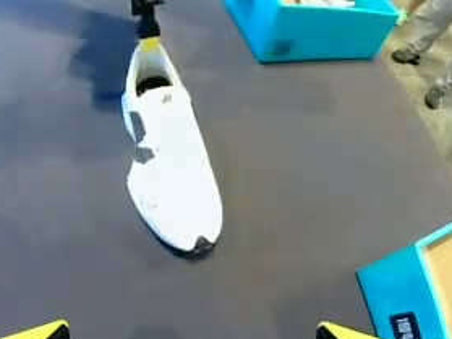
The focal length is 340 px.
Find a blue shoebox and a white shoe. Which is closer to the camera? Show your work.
Blue shoebox: pixel (279, 31), depth ≈ 52.8 cm
White shoe: pixel (170, 182), depth ≈ 40.4 cm
Depths: 40.4 < 52.8
Closer to the camera: white shoe
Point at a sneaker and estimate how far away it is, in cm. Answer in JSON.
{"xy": [438, 93], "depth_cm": 167.5}
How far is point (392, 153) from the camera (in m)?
0.55
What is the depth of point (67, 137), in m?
0.50
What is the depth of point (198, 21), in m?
0.63
